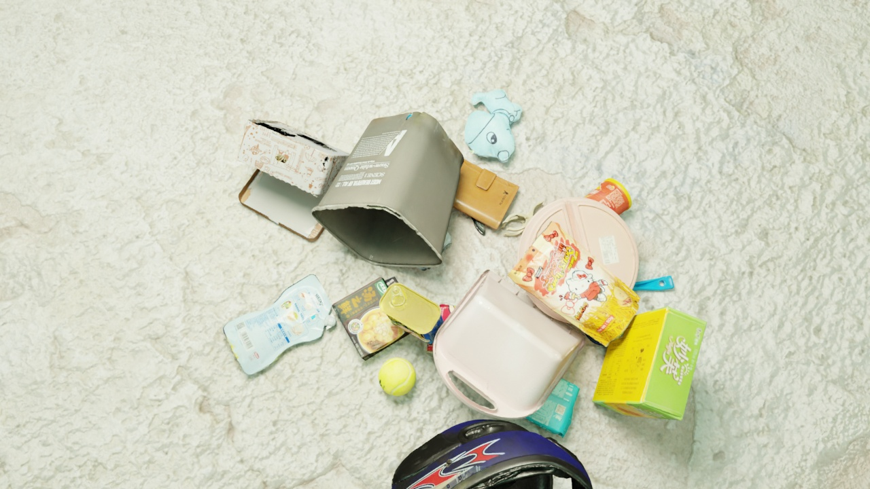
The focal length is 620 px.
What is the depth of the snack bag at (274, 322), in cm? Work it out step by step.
Opposite edges: (233, 354), (329, 298)
Real size: about 19.9 cm
Size in pixels = sqrt((329 - 233)^2 + (354 - 298)^2) = 111 px
Distance from the camera = focal length * real size / size in pixels = 620 * 19.9 / 111 = 111.2 cm
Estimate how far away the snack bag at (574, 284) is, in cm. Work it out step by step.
Opposite edges: (528, 248), (625, 331)
Real size: about 21.8 cm
Size in pixels = sqrt((625 - 528)^2 + (331 - 248)^2) = 128 px
Distance from the camera = focal length * real size / size in pixels = 620 * 21.8 / 128 = 105.6 cm
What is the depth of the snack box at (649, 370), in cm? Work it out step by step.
Opposite edges: (664, 307), (635, 416)
Real size: about 18.3 cm
Size in pixels = sqrt((664 - 635)^2 + (416 - 307)^2) = 113 px
Distance from the camera = focal length * real size / size in pixels = 620 * 18.3 / 113 = 100.4 cm
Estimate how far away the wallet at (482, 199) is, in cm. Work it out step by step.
Opposite edges: (460, 168), (515, 196)
Real size: about 11.9 cm
Size in pixels = sqrt((515 - 460)^2 + (196 - 168)^2) = 62 px
Distance from the camera = focal length * real size / size in pixels = 620 * 11.9 / 62 = 119.0 cm
